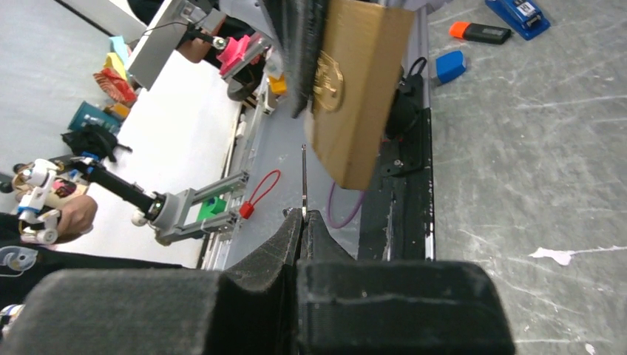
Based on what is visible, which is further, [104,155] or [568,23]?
[104,155]

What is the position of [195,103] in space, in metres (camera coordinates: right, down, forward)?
(-1.091, -0.635, 2.821)

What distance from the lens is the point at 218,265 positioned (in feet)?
2.450

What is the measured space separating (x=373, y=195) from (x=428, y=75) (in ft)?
0.778

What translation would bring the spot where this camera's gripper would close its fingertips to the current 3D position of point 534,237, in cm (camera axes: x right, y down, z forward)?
(23.3, 4.6, 18.6)

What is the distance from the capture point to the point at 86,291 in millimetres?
32

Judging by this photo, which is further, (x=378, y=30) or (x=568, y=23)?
(x=568, y=23)

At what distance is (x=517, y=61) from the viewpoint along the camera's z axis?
0.450 meters

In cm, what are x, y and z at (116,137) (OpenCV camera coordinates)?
(-147.4, -27.6, 231.3)

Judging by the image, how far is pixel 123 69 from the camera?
8.507ft

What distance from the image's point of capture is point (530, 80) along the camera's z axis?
423 mm

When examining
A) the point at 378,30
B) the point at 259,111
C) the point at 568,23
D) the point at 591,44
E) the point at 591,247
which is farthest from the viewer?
the point at 259,111

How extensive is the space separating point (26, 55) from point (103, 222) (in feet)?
4.812

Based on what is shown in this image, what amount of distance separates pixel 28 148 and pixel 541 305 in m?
2.928

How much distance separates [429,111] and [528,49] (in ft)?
0.506

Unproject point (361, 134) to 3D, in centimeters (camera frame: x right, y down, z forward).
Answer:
(1.2, -1.2, 9.0)

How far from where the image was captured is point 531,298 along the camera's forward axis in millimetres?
314

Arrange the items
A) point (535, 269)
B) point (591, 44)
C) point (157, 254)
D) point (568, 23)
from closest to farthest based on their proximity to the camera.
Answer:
point (535, 269) < point (591, 44) < point (568, 23) < point (157, 254)

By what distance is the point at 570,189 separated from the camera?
334 millimetres

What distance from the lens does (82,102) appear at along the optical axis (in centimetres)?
250.1

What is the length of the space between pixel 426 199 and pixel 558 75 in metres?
0.225

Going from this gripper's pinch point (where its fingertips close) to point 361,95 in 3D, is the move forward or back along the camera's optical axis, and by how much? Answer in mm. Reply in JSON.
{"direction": "back", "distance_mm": 65}

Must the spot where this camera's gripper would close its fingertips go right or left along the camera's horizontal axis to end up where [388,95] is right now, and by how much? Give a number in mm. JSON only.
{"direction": "right", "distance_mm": 24}

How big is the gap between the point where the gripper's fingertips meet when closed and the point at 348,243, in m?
0.370

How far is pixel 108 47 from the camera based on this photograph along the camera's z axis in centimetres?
280.1

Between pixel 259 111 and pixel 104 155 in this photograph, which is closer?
pixel 259 111

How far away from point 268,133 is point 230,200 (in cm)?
21.1
